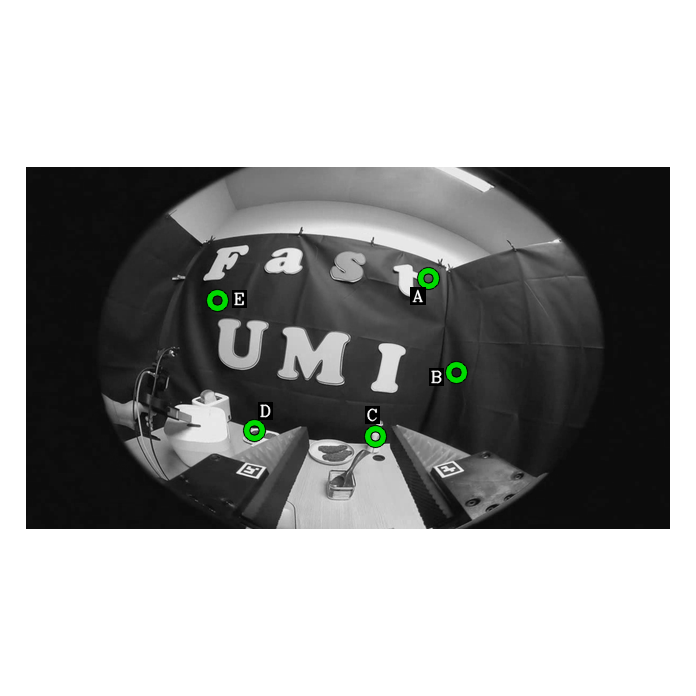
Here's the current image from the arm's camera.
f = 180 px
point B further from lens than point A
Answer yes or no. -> no
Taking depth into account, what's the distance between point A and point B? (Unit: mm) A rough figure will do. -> 753 mm
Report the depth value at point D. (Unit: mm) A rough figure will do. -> 669 mm
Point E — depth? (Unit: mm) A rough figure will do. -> 716 mm
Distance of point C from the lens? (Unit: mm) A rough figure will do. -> 636 mm
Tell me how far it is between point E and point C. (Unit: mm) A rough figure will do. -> 1137 mm
